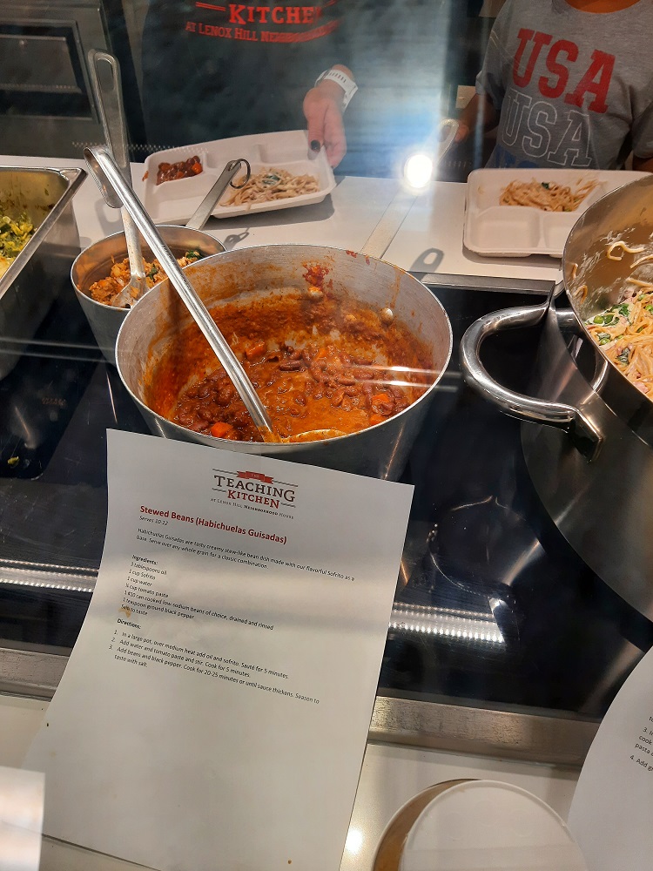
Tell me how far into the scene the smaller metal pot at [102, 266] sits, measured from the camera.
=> roughly 0.786 metres
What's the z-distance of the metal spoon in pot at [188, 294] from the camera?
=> roughly 0.594 metres
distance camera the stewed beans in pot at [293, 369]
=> roughly 0.718 metres
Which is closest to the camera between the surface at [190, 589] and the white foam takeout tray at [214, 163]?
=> the surface at [190, 589]
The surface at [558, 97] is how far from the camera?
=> roughly 0.814 metres
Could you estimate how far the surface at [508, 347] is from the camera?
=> roughly 0.753 metres
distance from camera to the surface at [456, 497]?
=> roughly 0.641 metres
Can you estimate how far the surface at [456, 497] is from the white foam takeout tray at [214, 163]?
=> roughly 0.589 metres
